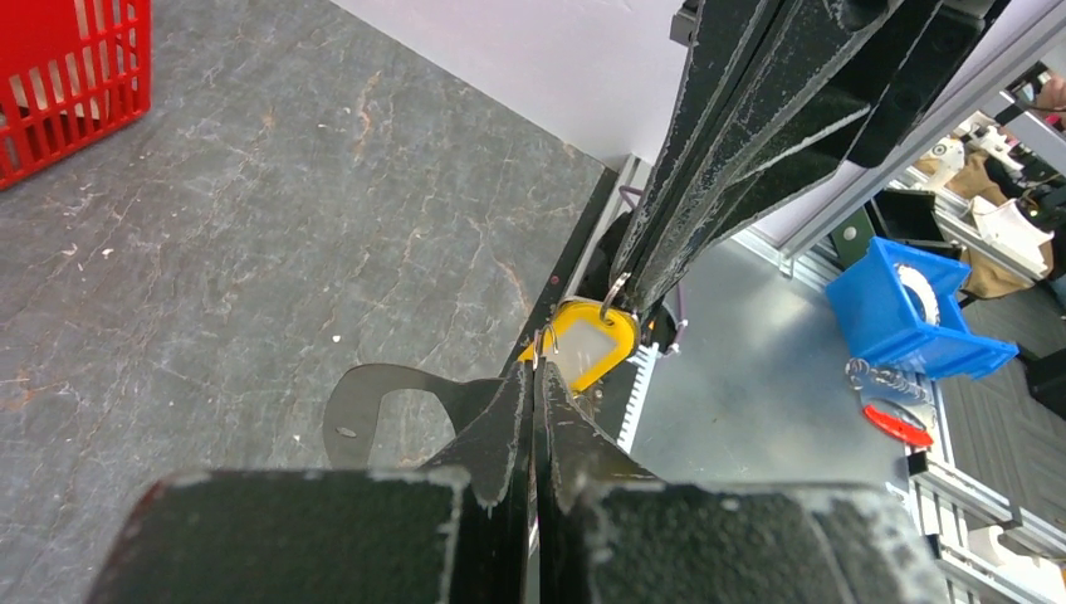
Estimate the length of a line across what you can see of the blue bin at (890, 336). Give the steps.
Actual size ≈ 18.1 cm
Opposite edges: (906, 369), (941, 258)
Apparent size = √((941 − 906)² + (369 − 258)²) = 116 px
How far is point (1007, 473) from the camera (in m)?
2.101
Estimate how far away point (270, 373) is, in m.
0.462
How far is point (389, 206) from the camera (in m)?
0.613
